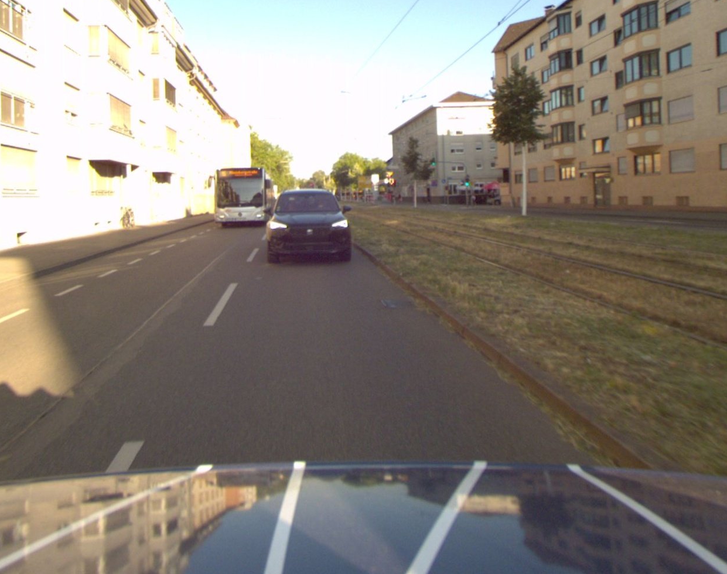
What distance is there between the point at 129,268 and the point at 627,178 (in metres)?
32.6

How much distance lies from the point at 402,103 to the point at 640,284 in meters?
15.3

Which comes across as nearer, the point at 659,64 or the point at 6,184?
the point at 6,184

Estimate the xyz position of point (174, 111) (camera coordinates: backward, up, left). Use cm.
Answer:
(-3053, 1078, 1181)

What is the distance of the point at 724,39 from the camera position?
26872mm

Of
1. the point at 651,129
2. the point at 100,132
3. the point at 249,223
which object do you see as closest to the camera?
the point at 100,132

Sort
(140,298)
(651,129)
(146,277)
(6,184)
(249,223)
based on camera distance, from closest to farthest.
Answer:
(140,298), (146,277), (6,184), (249,223), (651,129)

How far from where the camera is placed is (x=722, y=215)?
1060 inches

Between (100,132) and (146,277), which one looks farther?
(100,132)

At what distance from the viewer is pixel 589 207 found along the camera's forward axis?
1590 inches

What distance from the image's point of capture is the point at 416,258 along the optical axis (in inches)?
464

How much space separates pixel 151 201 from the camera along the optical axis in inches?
1127

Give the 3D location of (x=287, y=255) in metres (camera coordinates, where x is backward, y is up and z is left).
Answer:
(-11.01, 0.68, 1.65)

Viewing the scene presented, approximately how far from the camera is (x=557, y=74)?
41030mm

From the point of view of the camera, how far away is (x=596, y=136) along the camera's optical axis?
38350mm

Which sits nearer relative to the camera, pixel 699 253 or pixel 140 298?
pixel 140 298

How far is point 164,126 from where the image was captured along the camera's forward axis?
28668mm

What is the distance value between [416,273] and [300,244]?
136 inches

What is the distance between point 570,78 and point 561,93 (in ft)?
4.03

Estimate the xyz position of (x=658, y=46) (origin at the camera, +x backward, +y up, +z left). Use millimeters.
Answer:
(-30613, 13736, -16483)

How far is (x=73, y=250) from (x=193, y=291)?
813cm

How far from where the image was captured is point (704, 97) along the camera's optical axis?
92.4 feet

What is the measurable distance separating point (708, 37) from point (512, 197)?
88.4 feet
